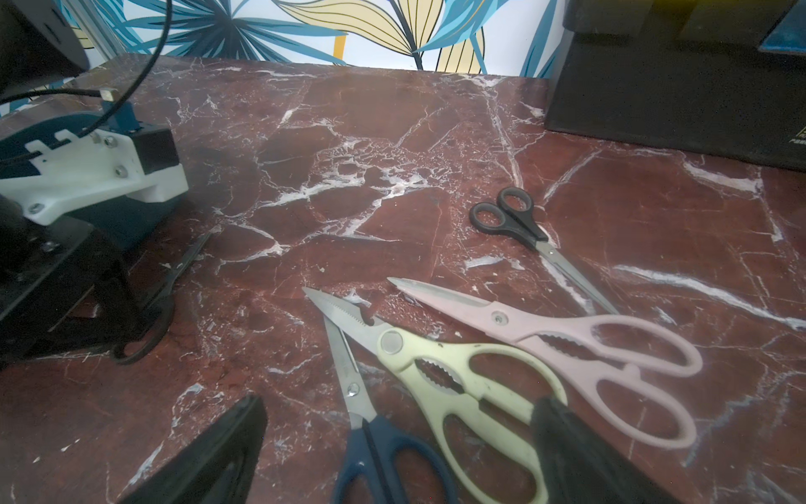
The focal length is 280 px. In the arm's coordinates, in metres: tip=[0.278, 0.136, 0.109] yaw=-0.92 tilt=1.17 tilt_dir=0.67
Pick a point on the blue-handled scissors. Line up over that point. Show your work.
Blue-handled scissors: at (370, 437)
Going straight down, the gripper lands at: (404, 451)
Gap right in the picture ≈ -0.020 m
Gap up in the picture ≈ 0.007 m
Picture right, in the arm's axes = (cos(yaw), sin(yaw)) = (cos(-0.92), sin(-0.92)) = (0.606, -0.796)
Picture up, in the arm's axes = (-sin(yaw), cos(yaw)) = (0.796, 0.606)
Move = gap right × picture right + gap up × picture up = -0.020 × (0.606, -0.796) + 0.007 × (0.796, 0.606) = (-0.007, 0.020) m
Target = tip + move = (0.278, 0.136) + (-0.007, 0.020) = (0.271, 0.156) m
Length of the move = √((-0.007)² + 0.020²) = 0.021 m
Already lined up (within 0.02 m)? 0.021 ≥ 0.02, so no
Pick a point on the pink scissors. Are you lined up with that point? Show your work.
Pink scissors: at (566, 340)
Going straight down, the gripper lands at: (404, 451)
Gap right in the picture ≈ 0.116 m
Gap up in the picture ≈ 0.062 m
Picture right, in the arm's axes = (cos(yaw), sin(yaw)) = (cos(-0.92), sin(-0.92)) = (0.606, -0.796)
Picture up, in the arm's axes = (-sin(yaw), cos(yaw)) = (0.796, 0.606)
Move = gap right × picture right + gap up × picture up = 0.116 × (0.606, -0.796) + 0.062 × (0.796, 0.606) = (0.120, -0.055) m
Target = tip + move = (0.278, 0.136) + (0.120, -0.055) = (0.398, 0.081) m
Length of the move = √(0.120² + (-0.055)²) = 0.132 m
Lined up (within 0.02 m)? 0.132 ≥ 0.02, so no
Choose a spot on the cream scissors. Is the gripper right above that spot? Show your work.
Cream scissors: at (457, 376)
Going straight down, the gripper lands at: (404, 451)
Gap right in the picture ≈ 0.035 m
Gap up in the picture ≈ 0.038 m
Picture right, in the arm's axes = (cos(yaw), sin(yaw)) = (cos(-0.92), sin(-0.92)) = (0.606, -0.796)
Picture up, in the arm's axes = (-sin(yaw), cos(yaw)) = (0.796, 0.606)
Move = gap right × picture right + gap up × picture up = 0.035 × (0.606, -0.796) + 0.038 × (0.796, 0.606) = (0.051, -0.005) m
Target = tip + move = (0.278, 0.136) + (0.051, -0.005) = (0.329, 0.131) m
Length of the move = √(0.051² + (-0.005)²) = 0.051 m
Lined up (within 0.02 m)? 0.051 ≥ 0.02, so no
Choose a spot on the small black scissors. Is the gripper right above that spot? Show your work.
Small black scissors: at (515, 222)
Going straight down, the gripper lands at: (404, 451)
Gap right in the picture ≈ 0.104 m
Gap up in the picture ≈ 0.161 m
Picture right, in the arm's axes = (cos(yaw), sin(yaw)) = (cos(-0.92), sin(-0.92)) = (0.606, -0.796)
Picture up, in the arm's axes = (-sin(yaw), cos(yaw)) = (0.796, 0.606)
Move = gap right × picture right + gap up × picture up = 0.104 × (0.606, -0.796) + 0.161 × (0.796, 0.606) = (0.191, 0.015) m
Target = tip + move = (0.278, 0.136) + (0.191, 0.015) = (0.469, 0.151) m
Length of the move = √(0.191² + 0.015²) = 0.192 m
Lined up (within 0.02 m)? 0.192 ≥ 0.02, so no
